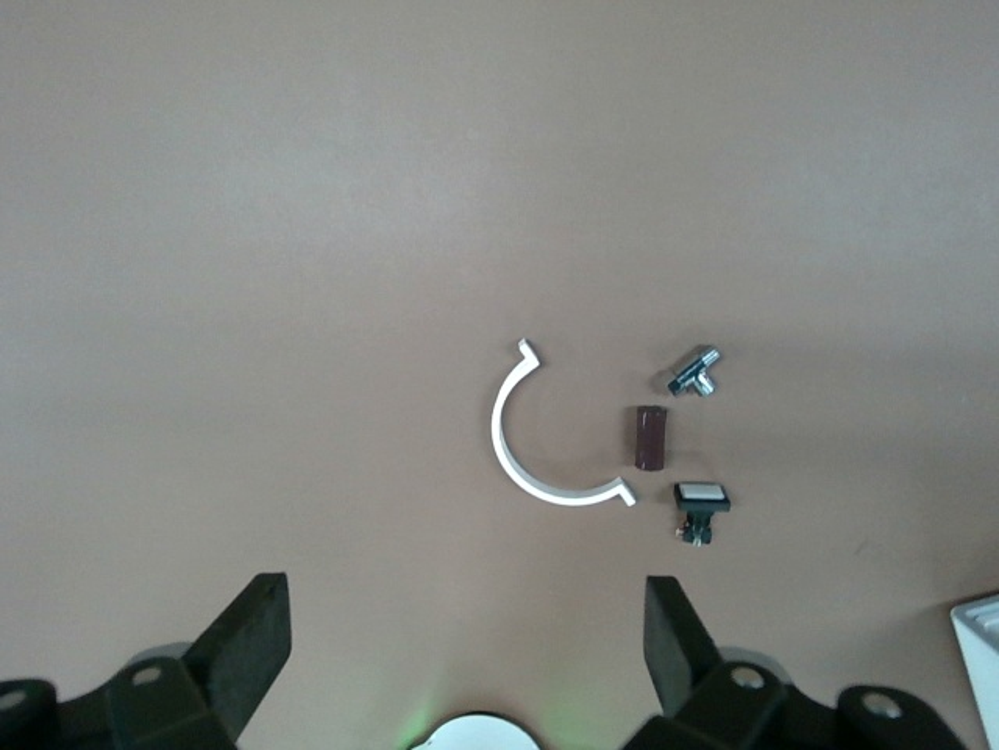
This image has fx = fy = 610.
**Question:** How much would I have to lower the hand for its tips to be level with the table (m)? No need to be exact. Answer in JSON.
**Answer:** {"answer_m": 0.46}

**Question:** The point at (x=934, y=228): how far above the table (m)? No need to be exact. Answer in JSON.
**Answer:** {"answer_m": 0.00}

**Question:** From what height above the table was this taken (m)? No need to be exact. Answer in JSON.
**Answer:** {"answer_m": 0.60}

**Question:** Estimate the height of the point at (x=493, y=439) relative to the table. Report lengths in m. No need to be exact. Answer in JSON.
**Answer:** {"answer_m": 0.02}

